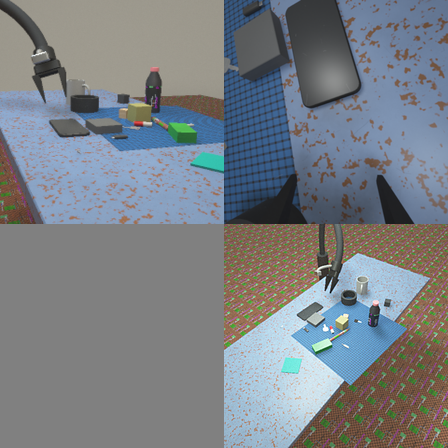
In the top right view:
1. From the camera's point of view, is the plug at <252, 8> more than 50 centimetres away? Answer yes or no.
No.
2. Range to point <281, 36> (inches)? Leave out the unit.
8.1
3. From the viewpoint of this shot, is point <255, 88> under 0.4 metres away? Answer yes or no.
Yes.
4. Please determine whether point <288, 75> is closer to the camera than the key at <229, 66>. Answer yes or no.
Yes.
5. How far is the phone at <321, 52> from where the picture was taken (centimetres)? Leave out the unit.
18.2
